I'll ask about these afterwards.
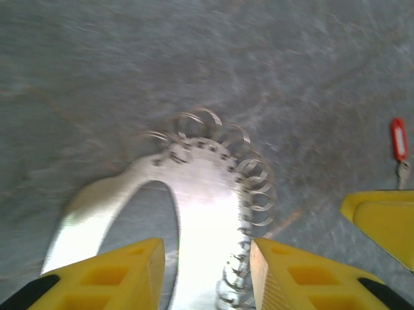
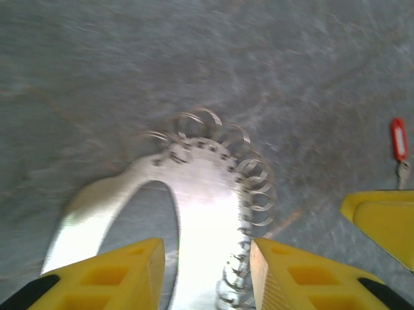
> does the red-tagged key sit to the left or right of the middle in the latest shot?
right
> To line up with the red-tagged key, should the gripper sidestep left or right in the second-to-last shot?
right
